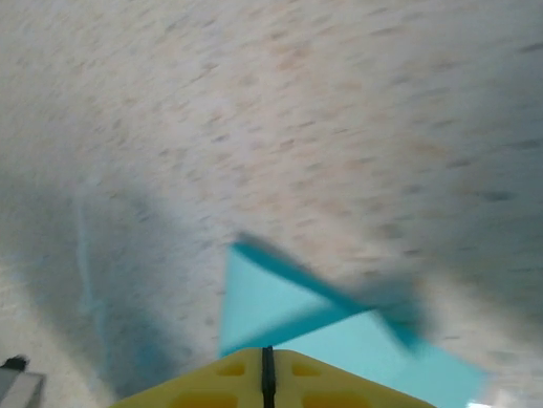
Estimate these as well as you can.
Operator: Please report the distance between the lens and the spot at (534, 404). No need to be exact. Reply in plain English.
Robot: The range from the camera to the spot at (534, 404) is 10 centimeters.
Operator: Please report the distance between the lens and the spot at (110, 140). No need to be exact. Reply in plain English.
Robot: The range from the camera to the spot at (110, 140) is 22 centimeters.
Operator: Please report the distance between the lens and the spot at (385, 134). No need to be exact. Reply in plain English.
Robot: The range from the camera to the spot at (385, 134) is 11 centimeters.
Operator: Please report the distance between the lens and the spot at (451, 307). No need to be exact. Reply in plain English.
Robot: The range from the camera to the spot at (451, 307) is 11 centimeters.
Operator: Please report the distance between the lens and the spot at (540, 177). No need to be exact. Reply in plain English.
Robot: The range from the camera to the spot at (540, 177) is 9 centimeters.
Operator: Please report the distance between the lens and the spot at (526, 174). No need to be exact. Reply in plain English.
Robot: The range from the camera to the spot at (526, 174) is 9 centimeters.
